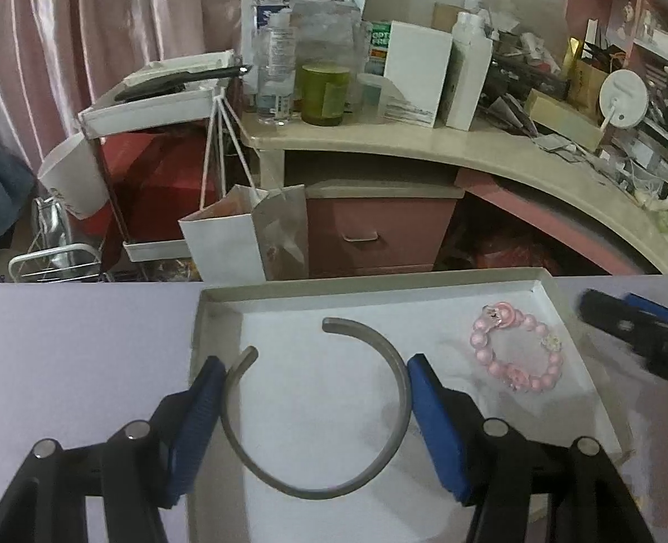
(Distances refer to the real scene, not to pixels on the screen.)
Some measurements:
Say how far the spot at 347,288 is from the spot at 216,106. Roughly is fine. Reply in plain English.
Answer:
Roughly 12 in in a straight line.
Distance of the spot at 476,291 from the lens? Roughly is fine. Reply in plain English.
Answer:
Maybe 11 in.
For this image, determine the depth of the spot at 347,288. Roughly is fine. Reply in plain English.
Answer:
10 in.
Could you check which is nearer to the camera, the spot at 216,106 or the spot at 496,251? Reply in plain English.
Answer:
It looks like the spot at 216,106 is nearer.
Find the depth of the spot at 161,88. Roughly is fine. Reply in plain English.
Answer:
It's about 16 in away.
